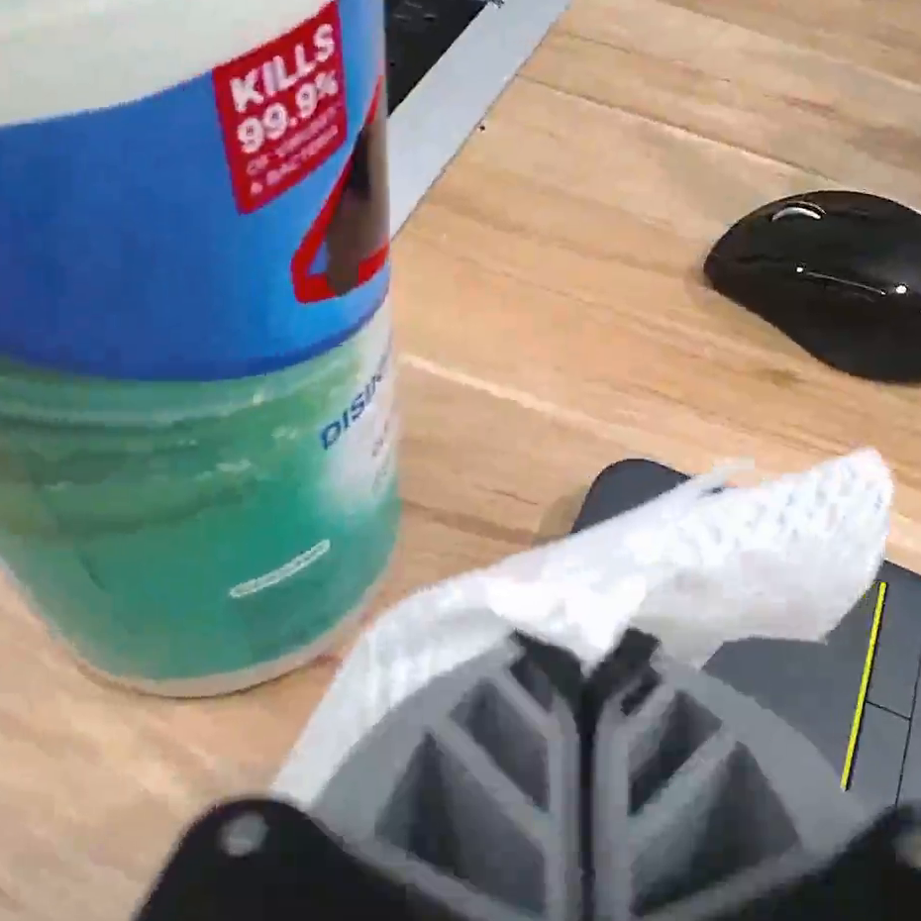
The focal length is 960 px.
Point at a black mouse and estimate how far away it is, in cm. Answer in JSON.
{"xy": [865, 279], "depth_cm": 32.7}
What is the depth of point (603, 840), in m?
0.09
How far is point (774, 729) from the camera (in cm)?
9.8
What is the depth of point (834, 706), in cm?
25.2
